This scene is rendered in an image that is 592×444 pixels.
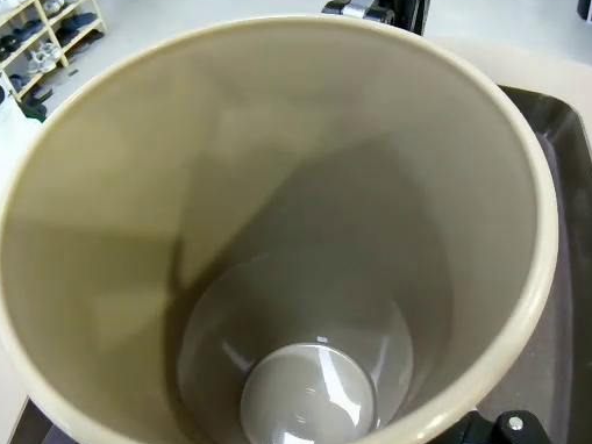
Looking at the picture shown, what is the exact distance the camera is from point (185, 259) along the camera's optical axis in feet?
0.445

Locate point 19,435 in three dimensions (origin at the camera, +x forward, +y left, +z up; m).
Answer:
(0.168, 0.146, -0.111)

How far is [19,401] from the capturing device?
0.208 meters

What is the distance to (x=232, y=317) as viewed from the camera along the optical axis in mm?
154

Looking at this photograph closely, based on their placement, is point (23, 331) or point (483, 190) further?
point (483, 190)

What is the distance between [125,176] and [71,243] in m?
0.025

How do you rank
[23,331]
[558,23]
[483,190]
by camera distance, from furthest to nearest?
1. [558,23]
2. [483,190]
3. [23,331]

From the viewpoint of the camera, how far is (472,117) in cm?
9.0

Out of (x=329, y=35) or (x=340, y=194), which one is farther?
(x=340, y=194)

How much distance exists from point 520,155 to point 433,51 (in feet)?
0.116

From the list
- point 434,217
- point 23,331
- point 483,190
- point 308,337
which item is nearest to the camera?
point 23,331

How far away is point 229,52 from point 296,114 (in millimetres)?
27

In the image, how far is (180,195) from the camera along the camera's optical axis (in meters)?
0.127

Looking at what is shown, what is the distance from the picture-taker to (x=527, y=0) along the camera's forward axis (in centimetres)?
230.4

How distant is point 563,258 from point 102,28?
3.316 metres

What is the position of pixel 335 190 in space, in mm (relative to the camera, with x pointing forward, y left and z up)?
(137, -13, 10)

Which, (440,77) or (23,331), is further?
(440,77)

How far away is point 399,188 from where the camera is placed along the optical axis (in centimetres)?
12.3

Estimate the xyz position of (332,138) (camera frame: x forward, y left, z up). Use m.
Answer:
(0.126, -0.011, 0.025)

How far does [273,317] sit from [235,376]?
1.10 inches

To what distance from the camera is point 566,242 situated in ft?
0.734

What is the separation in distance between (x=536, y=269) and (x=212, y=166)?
0.098m

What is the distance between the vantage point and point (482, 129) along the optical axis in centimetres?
8.8
